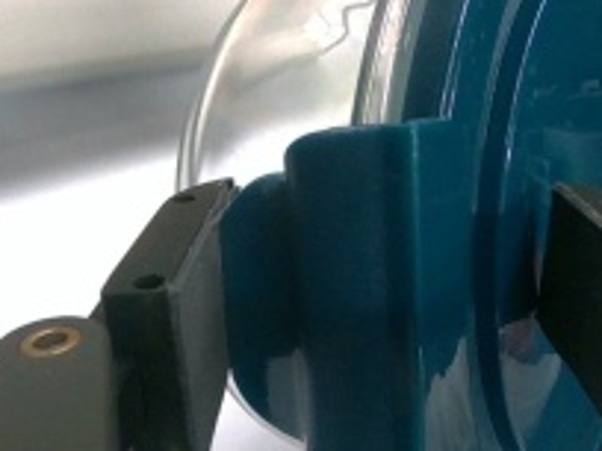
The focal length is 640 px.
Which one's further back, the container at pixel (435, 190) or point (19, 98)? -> That would be point (19, 98).
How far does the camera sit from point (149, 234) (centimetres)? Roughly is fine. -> Looks like 10 cm.
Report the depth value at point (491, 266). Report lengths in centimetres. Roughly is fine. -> I'd say 10 cm.
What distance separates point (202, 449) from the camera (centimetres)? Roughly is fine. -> Depth: 9 cm.
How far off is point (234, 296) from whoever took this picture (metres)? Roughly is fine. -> Approximately 0.11 m.
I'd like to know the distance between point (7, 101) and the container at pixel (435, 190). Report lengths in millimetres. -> Looks like 238 mm.
